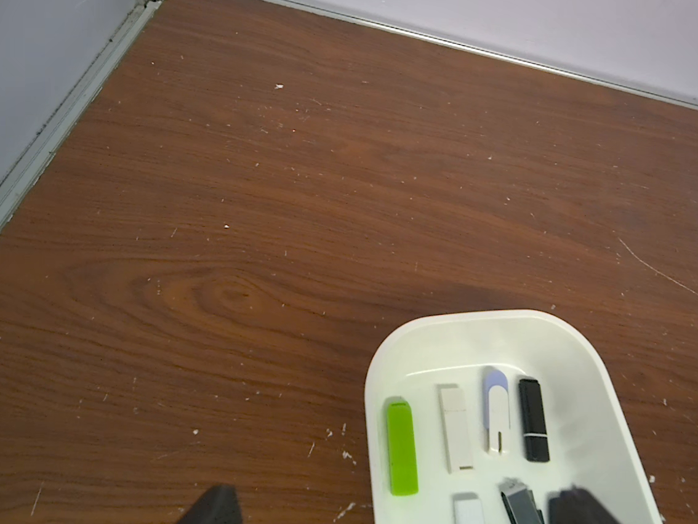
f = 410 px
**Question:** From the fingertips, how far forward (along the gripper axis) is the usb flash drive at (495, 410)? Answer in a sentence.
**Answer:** The forward distance from the fingertips along the approach axis to the usb flash drive at (495, 410) is 16.6 centimeters.

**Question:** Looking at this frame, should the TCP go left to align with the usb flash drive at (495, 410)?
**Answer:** no

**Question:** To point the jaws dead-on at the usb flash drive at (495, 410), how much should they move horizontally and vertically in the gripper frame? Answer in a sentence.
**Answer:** The alignment correction needed for the usb flash drive at (495, 410) in the gripper's own frame is 7.3 centimeters to the right and 15.1 centimeters down.

